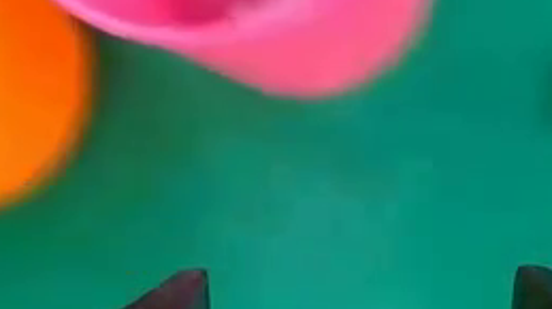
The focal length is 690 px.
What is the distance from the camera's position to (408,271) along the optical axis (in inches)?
10.73

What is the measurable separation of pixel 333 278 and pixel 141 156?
0.104 meters

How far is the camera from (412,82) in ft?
0.946

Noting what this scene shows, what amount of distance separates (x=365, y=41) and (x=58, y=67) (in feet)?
0.414

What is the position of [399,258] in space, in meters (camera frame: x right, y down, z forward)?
(0.050, 0.042, 0.274)

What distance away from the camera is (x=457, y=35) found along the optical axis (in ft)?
0.942

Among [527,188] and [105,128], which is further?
[105,128]

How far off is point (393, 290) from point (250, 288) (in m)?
0.060

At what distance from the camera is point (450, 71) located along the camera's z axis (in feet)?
0.935

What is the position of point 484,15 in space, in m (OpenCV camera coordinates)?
(0.087, -0.057, 0.286)

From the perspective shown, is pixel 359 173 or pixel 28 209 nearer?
pixel 359 173

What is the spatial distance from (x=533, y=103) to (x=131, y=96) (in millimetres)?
177

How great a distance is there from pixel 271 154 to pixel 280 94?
2.6cm

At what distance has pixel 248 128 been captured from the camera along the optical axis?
304mm

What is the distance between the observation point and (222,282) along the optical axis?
293 millimetres

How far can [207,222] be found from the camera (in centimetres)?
30.0

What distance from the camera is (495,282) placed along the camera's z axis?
26.2 centimetres

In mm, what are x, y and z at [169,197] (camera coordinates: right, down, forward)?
(-47, 19, 308)

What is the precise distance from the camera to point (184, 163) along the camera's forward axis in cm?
30.9

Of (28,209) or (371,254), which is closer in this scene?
(371,254)
